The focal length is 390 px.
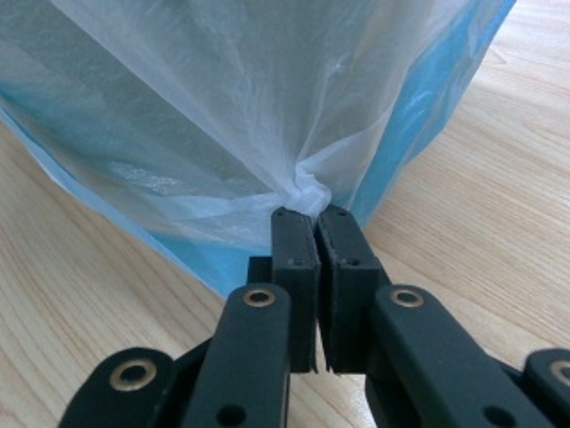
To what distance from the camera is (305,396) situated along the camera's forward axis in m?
0.118

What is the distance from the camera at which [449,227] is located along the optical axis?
15.3 cm

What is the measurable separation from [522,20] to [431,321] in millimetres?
270

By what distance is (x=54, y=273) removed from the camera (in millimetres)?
160

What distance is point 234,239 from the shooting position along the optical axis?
142 mm

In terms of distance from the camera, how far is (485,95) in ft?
0.676

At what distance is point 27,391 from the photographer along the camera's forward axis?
5.04 inches

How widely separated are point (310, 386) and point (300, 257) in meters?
0.057

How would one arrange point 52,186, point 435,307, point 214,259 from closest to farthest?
point 435,307, point 214,259, point 52,186

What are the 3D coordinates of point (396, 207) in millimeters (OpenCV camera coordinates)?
(46, -3, 163)

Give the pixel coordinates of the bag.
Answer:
[211,115]

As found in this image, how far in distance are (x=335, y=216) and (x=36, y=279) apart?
132 mm

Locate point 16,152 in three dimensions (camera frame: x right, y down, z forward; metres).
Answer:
(-0.158, -0.036, 0.222)

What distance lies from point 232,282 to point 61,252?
0.087 m

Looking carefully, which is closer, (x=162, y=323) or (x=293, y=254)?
(x=293, y=254)

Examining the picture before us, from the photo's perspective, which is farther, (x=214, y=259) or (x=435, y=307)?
(x=214, y=259)

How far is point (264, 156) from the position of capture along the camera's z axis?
0.119m

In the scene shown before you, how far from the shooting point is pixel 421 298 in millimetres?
72
